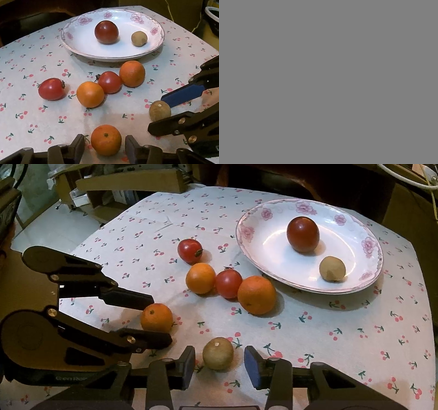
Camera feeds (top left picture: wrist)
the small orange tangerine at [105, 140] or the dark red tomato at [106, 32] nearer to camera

the small orange tangerine

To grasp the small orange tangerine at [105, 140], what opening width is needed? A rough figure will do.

3 cm

